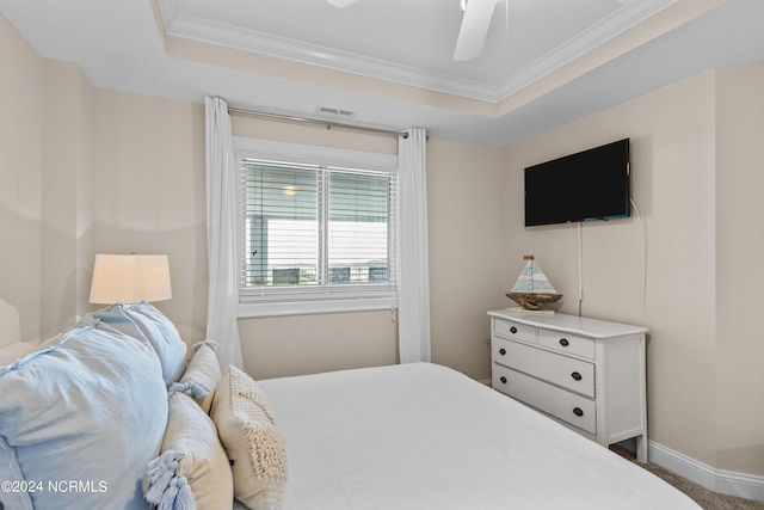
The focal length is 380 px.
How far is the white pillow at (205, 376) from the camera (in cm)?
161.3
